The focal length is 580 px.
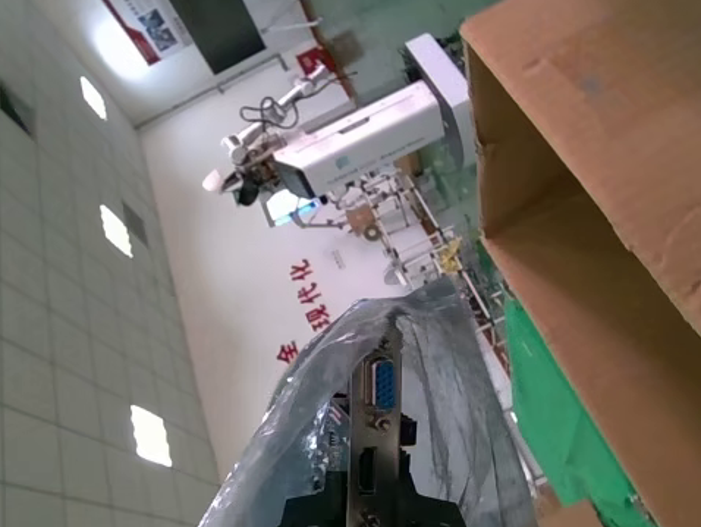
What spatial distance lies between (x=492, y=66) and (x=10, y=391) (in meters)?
4.720

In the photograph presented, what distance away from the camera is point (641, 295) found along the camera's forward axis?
45.4cm

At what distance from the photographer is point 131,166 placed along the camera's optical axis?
8035 millimetres

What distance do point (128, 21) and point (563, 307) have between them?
826.6cm

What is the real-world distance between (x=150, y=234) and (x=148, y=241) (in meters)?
0.204

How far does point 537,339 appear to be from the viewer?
4.087 feet

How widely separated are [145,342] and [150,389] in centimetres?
58.3

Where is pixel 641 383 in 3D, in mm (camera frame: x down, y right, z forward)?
(90, 217, 429)

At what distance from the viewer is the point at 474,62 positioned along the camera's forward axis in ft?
1.026

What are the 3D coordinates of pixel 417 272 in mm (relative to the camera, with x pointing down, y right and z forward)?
(96, 711, 6183)

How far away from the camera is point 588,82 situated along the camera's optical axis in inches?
9.85

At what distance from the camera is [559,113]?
24.8cm

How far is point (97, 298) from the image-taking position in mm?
5756

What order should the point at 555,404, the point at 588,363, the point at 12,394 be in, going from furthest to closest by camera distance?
the point at 12,394, the point at 555,404, the point at 588,363

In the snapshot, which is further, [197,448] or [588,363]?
[197,448]

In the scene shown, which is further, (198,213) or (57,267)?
(198,213)

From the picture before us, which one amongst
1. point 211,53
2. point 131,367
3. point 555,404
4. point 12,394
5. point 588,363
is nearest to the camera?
point 588,363

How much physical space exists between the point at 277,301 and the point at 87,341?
245.8 centimetres

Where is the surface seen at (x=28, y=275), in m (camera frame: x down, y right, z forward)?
(0.101, -2.789, 4.885)

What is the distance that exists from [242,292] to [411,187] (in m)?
2.696

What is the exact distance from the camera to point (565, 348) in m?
0.456

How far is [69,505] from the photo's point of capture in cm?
416.1

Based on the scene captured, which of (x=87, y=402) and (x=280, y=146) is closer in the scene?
(x=280, y=146)
